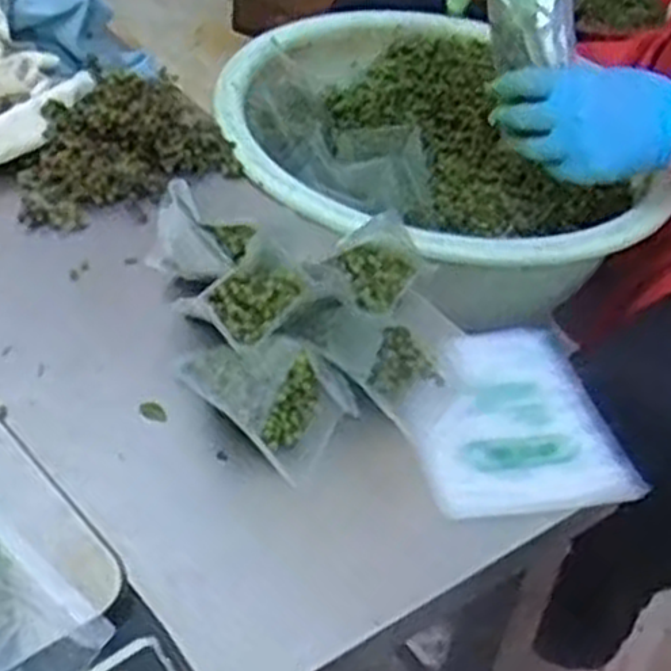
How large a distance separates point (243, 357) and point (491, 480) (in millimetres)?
151

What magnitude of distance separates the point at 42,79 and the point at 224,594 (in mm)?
448

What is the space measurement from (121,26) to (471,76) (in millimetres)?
1003

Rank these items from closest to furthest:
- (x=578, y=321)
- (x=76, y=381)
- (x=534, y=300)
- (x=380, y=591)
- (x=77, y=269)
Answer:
(x=380, y=591) < (x=76, y=381) < (x=77, y=269) < (x=534, y=300) < (x=578, y=321)

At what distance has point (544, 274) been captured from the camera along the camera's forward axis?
30.46 inches

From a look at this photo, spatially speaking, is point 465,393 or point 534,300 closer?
point 465,393

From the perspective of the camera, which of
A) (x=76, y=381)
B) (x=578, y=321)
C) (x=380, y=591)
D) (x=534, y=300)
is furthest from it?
(x=578, y=321)

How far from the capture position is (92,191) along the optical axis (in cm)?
75.1

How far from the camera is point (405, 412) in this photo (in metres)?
0.614

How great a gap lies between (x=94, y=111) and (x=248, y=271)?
0.757 ft

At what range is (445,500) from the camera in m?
0.573

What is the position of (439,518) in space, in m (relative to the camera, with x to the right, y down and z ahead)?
(0.054, 0.095, 0.565)

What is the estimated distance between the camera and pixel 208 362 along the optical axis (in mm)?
627

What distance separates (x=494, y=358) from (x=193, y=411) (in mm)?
187

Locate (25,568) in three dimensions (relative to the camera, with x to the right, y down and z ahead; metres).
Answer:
(-0.125, 0.094, 0.437)

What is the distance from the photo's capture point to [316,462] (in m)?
0.585

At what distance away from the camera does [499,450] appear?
0.610 m

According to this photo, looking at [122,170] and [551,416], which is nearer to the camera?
[551,416]

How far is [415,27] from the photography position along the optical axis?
98.6 centimetres

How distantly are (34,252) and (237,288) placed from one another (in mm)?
172

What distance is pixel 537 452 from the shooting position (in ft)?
1.992

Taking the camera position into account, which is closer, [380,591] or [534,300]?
[380,591]

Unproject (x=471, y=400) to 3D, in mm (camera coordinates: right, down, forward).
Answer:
(80, 38, 634)
